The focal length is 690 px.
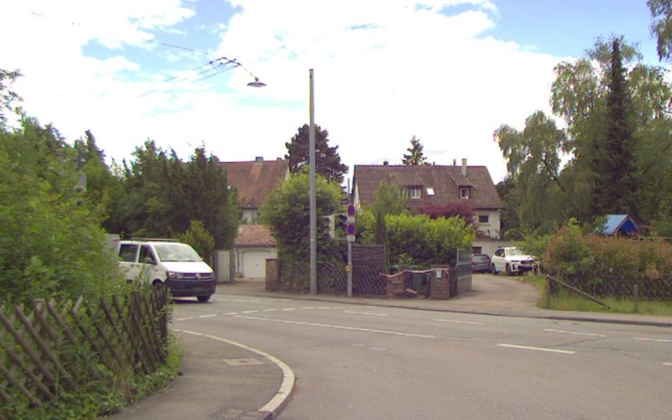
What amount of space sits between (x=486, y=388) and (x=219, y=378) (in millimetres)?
3242

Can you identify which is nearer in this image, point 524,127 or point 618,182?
point 618,182

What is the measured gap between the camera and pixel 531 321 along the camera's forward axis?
15.8 m

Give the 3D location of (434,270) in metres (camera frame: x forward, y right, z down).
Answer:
(24.54, 3.57, 2.09)

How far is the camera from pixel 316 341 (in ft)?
41.2

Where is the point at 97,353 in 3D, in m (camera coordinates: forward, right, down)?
(6.98, -2.39, 1.40)

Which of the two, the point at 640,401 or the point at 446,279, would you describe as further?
the point at 446,279

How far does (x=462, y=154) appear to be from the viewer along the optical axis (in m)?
74.1

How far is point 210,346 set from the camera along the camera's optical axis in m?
11.0

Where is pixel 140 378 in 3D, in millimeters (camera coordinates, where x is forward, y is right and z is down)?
(7684, -2174, 1808)

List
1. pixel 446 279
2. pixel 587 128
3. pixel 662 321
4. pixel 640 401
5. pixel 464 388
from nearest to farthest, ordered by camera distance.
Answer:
pixel 640 401
pixel 464 388
pixel 662 321
pixel 446 279
pixel 587 128

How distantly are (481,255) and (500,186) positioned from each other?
2761 centimetres

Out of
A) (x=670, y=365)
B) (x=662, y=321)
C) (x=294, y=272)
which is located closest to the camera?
(x=670, y=365)

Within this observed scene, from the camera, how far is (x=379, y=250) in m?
25.4

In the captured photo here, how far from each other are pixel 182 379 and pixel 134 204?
102ft

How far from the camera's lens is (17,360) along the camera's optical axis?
594cm

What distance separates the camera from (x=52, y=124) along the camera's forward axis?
59.8 meters

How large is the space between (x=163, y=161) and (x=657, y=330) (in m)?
26.8

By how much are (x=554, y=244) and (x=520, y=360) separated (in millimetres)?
14552

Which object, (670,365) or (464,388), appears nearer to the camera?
(464,388)

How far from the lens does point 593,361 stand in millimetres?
10145

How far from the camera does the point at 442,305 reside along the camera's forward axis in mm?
21695

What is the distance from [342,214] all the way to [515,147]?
103 feet
